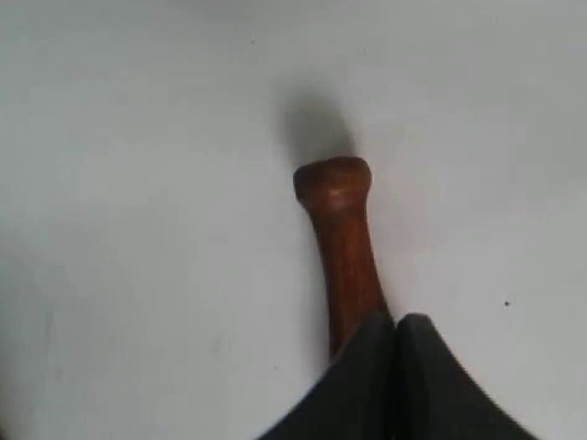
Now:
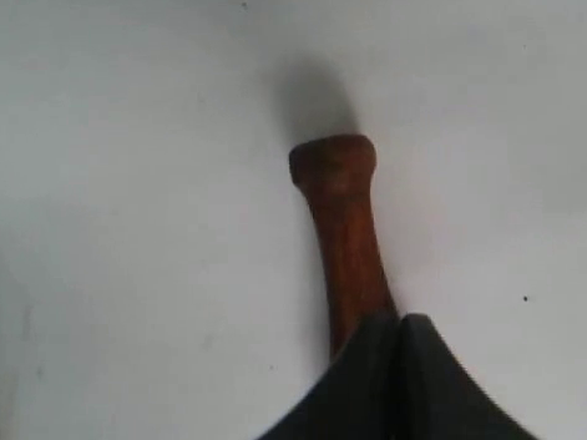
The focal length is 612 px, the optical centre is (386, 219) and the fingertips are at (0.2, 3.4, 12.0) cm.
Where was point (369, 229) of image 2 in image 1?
[365, 240]
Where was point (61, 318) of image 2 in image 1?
[79, 323]
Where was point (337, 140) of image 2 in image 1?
[336, 161]
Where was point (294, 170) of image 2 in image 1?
[298, 188]
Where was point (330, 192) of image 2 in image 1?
[331, 208]
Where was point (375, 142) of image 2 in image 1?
[370, 164]
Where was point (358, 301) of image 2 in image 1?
[355, 307]
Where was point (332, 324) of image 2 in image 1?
[331, 330]
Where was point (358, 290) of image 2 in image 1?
[355, 297]
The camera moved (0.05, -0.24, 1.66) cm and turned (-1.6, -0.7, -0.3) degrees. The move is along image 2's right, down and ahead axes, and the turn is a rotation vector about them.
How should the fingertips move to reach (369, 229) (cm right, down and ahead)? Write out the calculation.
In image 1: (365, 240)
Lens distortion: small
Without the rotation = (365, 240) rotated by (1.6, 0.7, 0.3) degrees = (372, 223)
Disparity in y = 223 - 229 = -6 px, too small to triangulate
Estimated depth: about 17.3 cm
Right of the camera = (x - centre x) * depth / focal length = (369 - 386) * 17.3 / 612 = -0.5 cm
Down from the camera = (y - centre y) * depth / focal length = (229 - 219) * 17.3 / 612 = 0.3 cm
Offset = (right, down, depth) - fingertips = (-0.5, 0.3, 17.3) - (0.2, 3.4, 12.0) = (-0.7, -3.1, 5.3) cm
Is that point where the fingertips would close? no
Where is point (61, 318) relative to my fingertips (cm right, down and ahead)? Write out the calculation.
In image 1: (79, 323)
Lens distortion: small
Without the rotation = (79, 323) rotated by (1.6, 0.7, 0.3) degrees = (89, 303)
Disparity in x = 89 - 61 = 28 px
Pixels from centre = 89 - 386 = -297 px
Depth = (focal length * move right - pixels from centre * move ahead) / disparity = (612 * 0.05 - (-297) * 1.66) / 28 = (30.6 - (-493.02)) / 28 = 523.62 / 28 = 18.7 cm
Right of the camera = (x - centre x) * depth / focal length = (61 - 386) * 18.7 / 612 = -9.9 cm
Down from the camera = (y - centre y) * depth / focal length = (318 - 219) * 18.7 / 612 = 3.0 cm
Offset = (right, down, depth) - fingertips = (-9.9, 3.0, 18.7) - (0.2, 3.4, 12.0) = (-10.1, -0.4, 6.7) cm
Is that point where the fingertips would close? no
